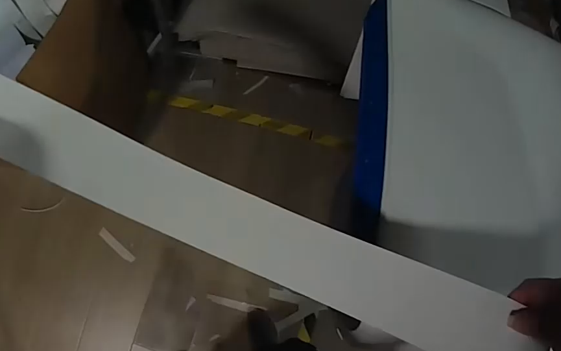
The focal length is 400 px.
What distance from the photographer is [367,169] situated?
1.845 feet

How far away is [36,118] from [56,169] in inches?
2.24

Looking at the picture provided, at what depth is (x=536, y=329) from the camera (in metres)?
0.30

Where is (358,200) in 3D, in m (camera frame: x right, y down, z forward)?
(0.109, 0.033, 0.547)

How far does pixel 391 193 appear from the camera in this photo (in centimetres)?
51.9

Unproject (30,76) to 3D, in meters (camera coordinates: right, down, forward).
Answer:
(-0.555, -0.246, 0.761)

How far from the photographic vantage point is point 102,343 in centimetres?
125.6

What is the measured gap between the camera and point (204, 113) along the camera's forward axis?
61.50 inches

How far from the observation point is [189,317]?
4.369ft

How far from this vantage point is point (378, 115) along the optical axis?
0.58 metres

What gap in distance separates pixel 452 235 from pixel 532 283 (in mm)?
175

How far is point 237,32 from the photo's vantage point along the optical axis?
1.35 meters

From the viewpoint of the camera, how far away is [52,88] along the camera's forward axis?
83.1cm

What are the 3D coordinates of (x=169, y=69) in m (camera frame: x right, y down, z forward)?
(-0.437, -0.444, 1.548)
